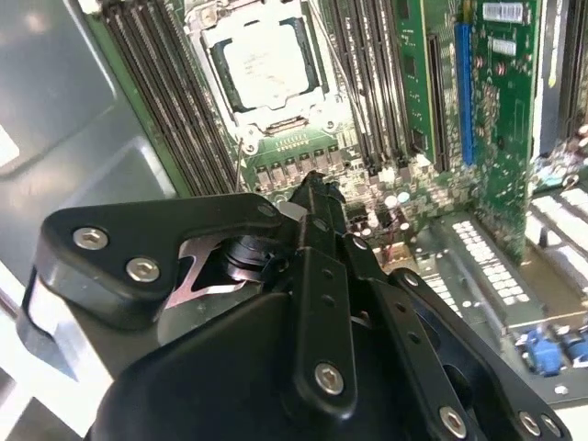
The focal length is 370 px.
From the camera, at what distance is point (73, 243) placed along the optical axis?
6.8 centimetres

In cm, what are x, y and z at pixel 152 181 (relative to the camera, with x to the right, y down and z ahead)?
(-9.5, -2.5, 24.6)

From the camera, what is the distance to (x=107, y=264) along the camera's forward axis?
6.8 centimetres

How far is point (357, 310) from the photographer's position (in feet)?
0.332

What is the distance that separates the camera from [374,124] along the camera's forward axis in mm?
239

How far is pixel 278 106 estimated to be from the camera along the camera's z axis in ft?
0.748

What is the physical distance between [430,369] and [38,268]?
0.081 metres

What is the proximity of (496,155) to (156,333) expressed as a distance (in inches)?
8.22

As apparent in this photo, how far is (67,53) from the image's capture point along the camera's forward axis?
18.6cm

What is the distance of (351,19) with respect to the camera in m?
0.206

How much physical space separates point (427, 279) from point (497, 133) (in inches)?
4.35

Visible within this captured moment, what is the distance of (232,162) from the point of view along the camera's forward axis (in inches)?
10.00

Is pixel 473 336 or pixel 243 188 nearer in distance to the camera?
pixel 473 336

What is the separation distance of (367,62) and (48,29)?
0.560ft

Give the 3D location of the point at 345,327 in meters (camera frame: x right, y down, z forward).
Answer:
(0.011, 0.023, 0.077)

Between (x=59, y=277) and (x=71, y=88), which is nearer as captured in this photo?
(x=59, y=277)

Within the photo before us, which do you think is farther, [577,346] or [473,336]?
[577,346]
